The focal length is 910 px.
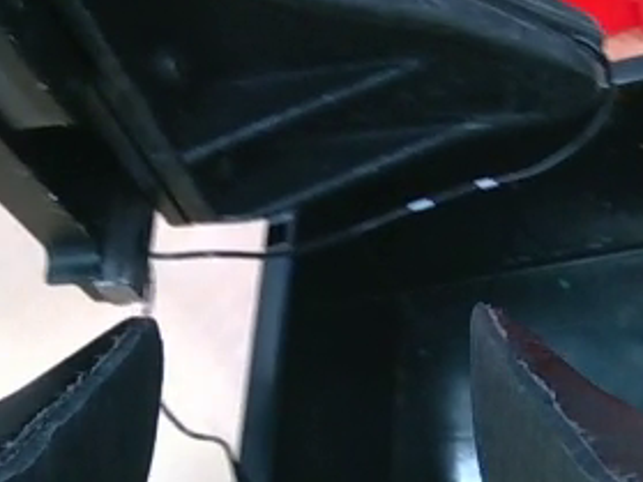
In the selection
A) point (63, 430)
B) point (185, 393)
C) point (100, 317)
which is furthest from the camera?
point (100, 317)

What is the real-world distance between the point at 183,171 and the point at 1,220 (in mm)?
303

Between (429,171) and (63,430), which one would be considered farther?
(429,171)

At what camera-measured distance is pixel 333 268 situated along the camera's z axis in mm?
270

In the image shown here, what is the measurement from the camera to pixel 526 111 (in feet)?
0.57

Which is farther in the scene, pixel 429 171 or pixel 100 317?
pixel 100 317

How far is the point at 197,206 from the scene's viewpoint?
0.17 metres

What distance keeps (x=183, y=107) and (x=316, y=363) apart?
10.9 centimetres

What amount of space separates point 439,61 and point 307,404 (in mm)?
111

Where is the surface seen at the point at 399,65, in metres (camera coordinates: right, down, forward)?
(0.014, -0.031, 0.159)

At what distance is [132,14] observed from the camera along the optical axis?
13.9cm

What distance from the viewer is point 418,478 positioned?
27.5cm

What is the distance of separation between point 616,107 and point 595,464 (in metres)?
0.17

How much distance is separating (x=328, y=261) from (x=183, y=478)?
100mm

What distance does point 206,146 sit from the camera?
0.16 meters

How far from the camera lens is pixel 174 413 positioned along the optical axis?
331mm

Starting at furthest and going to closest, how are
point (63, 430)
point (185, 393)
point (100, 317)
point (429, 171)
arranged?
point (100, 317) > point (185, 393) > point (429, 171) > point (63, 430)

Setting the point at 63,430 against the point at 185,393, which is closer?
the point at 63,430

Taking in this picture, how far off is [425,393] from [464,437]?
21mm

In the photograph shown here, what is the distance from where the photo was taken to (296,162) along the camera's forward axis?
178mm

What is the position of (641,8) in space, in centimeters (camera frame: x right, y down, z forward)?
(11.3, -8.2, 31.5)

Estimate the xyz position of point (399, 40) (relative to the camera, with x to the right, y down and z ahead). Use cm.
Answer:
(1.3, -3.4, 15.3)

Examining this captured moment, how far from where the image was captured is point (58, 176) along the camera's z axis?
5.99 inches
